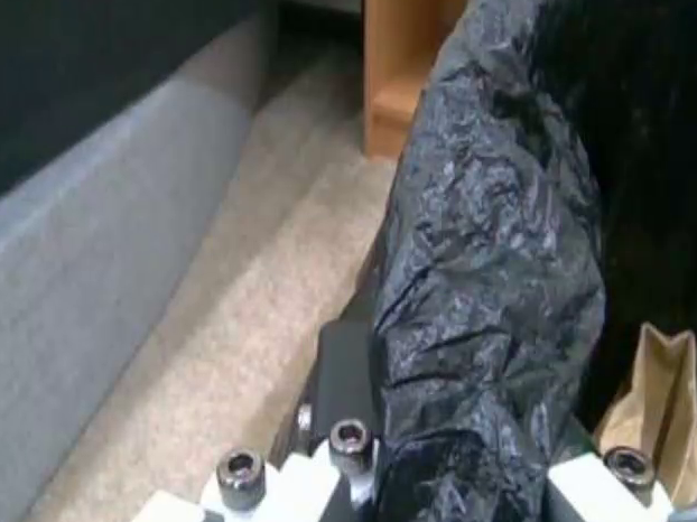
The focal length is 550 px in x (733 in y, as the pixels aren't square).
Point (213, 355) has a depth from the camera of 23.1 inches.
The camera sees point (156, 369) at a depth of 22.7 inches.
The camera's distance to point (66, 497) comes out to 18.8 inches.
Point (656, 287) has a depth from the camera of 9.2 inches.
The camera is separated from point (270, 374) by 22.4 inches.
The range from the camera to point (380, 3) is 30.1 inches.
